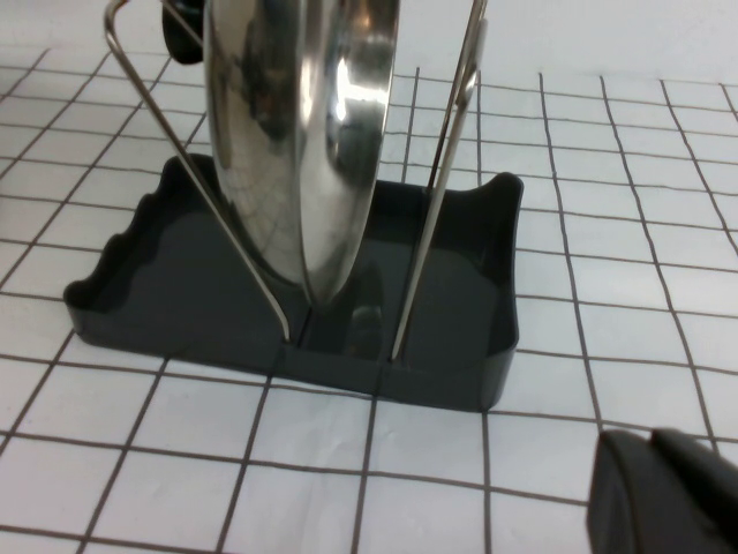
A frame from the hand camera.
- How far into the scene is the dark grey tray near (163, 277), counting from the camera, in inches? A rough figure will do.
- About 15 inches from the camera.
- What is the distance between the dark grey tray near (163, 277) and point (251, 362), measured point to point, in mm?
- Around 86 millimeters, point to point.
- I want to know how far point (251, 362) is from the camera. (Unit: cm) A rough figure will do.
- Roughly 33 centimeters from the viewpoint.
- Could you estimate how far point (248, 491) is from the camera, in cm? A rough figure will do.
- About 29 centimeters from the camera.
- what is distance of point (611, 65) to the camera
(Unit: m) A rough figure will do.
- About 0.60 meters from the camera.
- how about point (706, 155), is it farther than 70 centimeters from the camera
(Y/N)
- N
